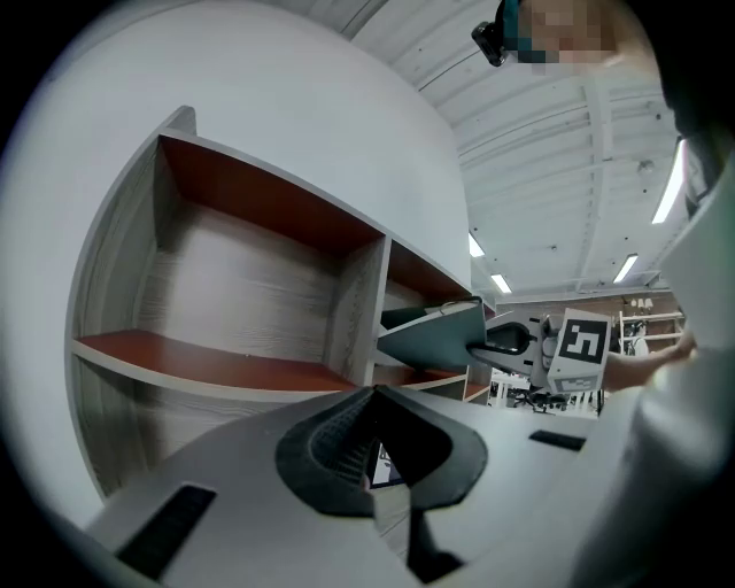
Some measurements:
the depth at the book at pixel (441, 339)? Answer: 9.4 in
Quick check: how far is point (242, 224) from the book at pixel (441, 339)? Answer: 13.9 in
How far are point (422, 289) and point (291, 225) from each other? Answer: 13.5 in
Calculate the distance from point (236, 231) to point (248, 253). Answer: 1.6 in
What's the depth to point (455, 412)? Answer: 2.7 in
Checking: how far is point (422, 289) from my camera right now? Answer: 17.6 in
